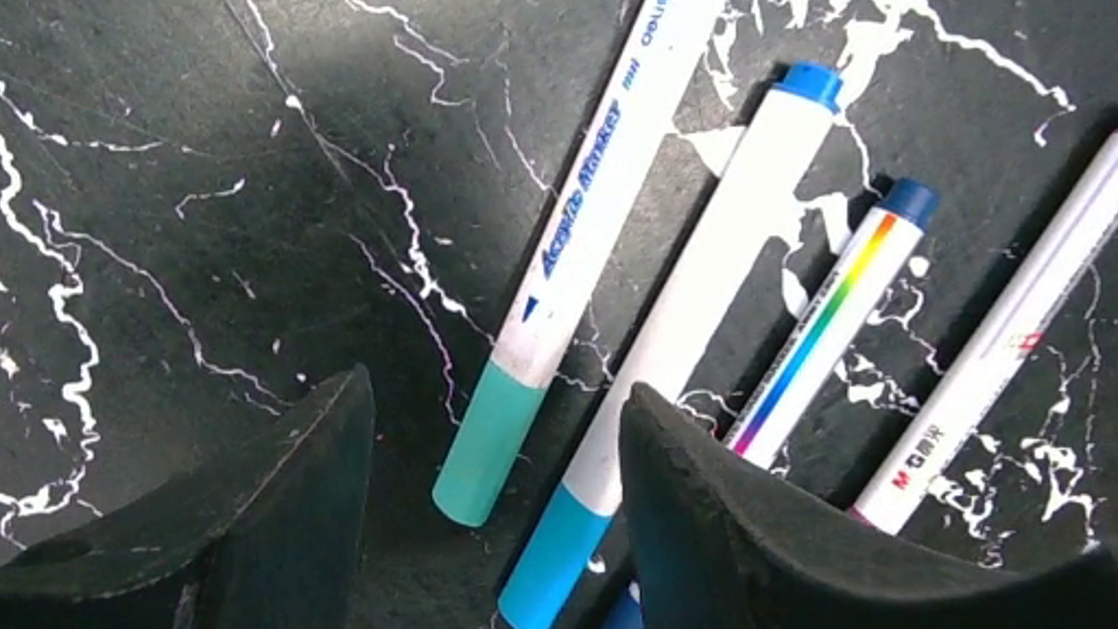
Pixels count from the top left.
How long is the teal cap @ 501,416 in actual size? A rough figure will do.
My estimate is 3cm.

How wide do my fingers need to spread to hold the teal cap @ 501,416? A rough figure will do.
Just about 1cm.

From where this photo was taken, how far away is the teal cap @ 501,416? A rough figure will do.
About 16cm.

